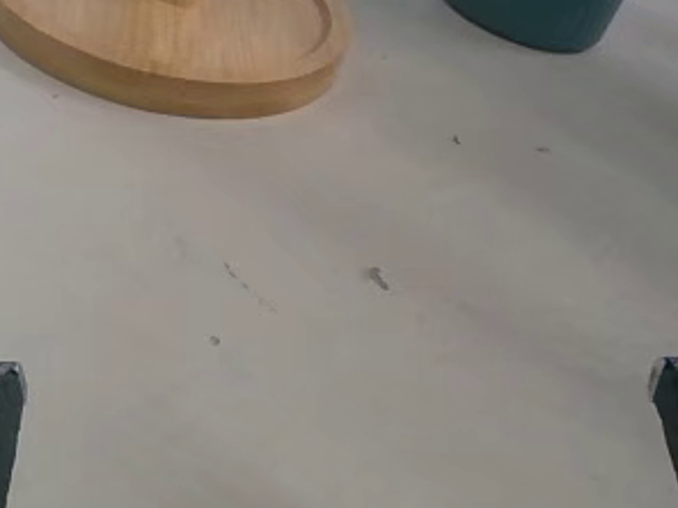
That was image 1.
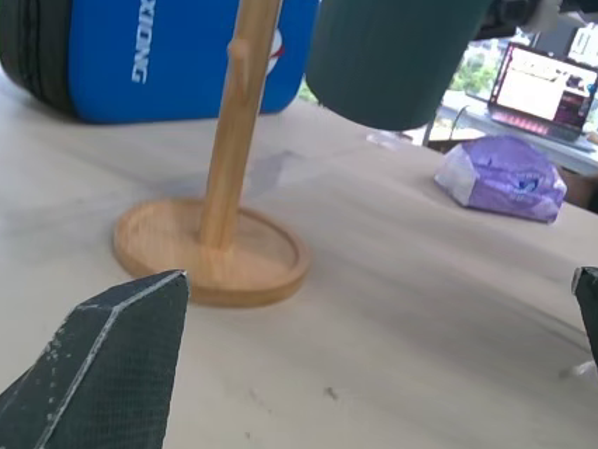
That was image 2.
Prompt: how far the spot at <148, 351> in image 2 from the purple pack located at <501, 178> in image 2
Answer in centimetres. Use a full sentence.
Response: The vector from the spot at <148, 351> in image 2 to the purple pack located at <501, 178> in image 2 has a length of 54.1 cm.

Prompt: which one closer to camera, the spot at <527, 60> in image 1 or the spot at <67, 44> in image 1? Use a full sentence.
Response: For the spot at <527, 60> in image 1 versus the spot at <67, 44> in image 1, closer to the camera is the spot at <67, 44> in image 1.

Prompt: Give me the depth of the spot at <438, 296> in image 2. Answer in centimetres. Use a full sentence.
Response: The spot at <438, 296> in image 2 is at a depth of 37.0 cm.

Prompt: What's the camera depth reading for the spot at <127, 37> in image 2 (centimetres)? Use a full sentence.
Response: Relative to the camera, the spot at <127, 37> in image 2 sits at a depth of 48.6 cm.

